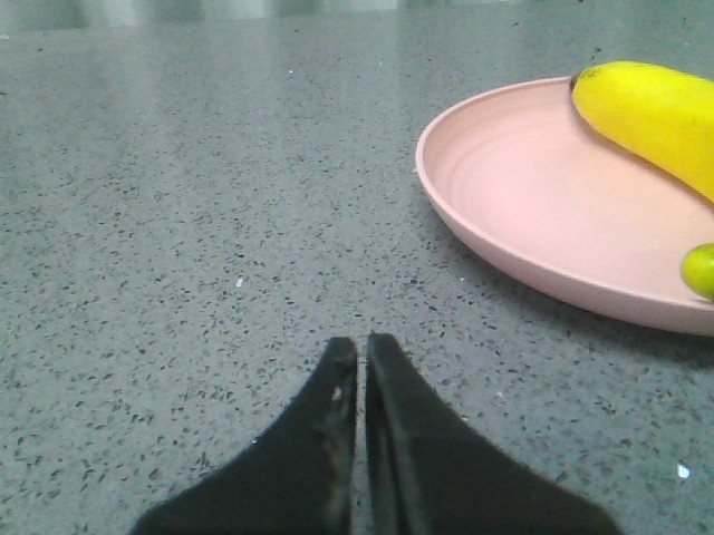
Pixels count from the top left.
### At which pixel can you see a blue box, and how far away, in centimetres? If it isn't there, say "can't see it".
can't see it

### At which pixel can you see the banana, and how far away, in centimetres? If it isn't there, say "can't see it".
(658, 112), 25.1 centimeters

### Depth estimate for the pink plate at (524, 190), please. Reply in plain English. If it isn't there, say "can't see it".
The distance between the lens and the pink plate at (524, 190) is 26.5 centimeters.

